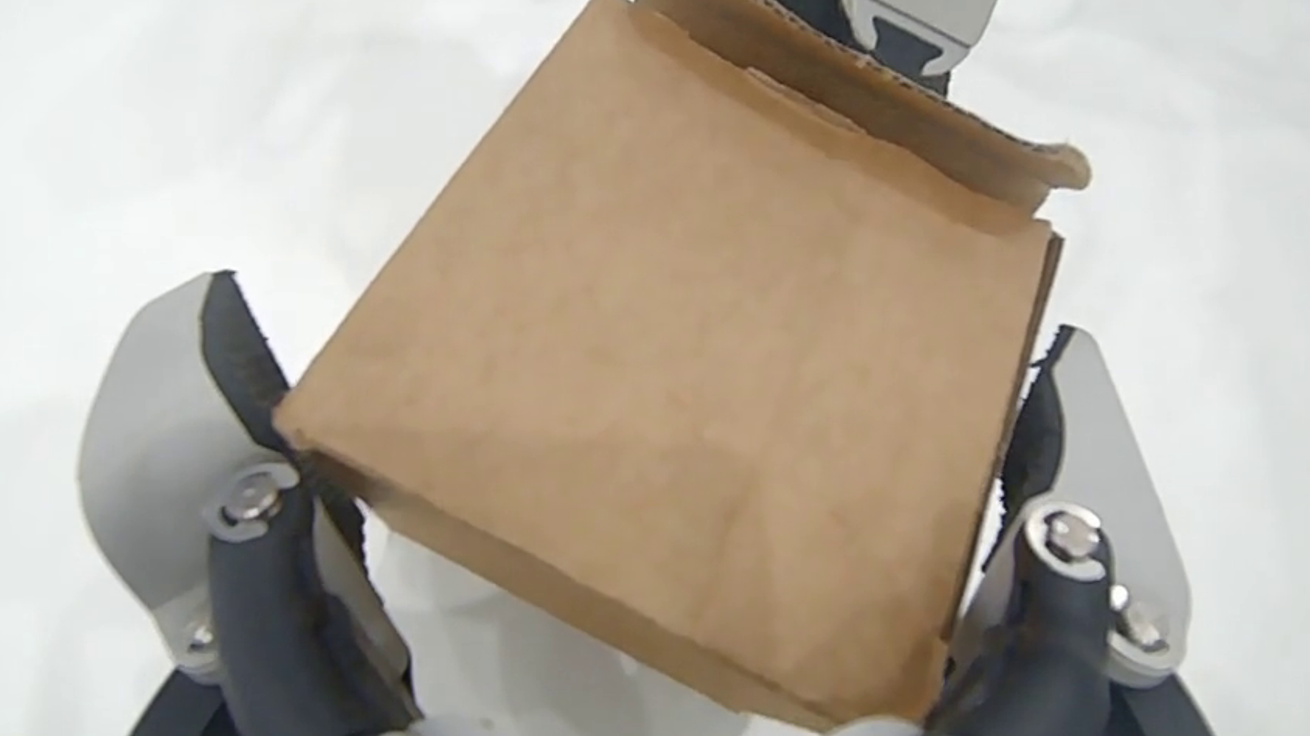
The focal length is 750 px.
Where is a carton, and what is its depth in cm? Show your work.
Location: (720, 275)
Opposite edges: (446, 186), (996, 478)
Apparent span = √((996 - 446)² + (478 - 186)²) = 623 px
Physical span ≈ 8.2 cm
Distance from the camera = focal length · physical span / apparent span = 750 · 8.2 / 623 = 9.9 cm
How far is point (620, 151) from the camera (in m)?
0.106
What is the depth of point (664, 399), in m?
0.089
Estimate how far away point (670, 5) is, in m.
0.116
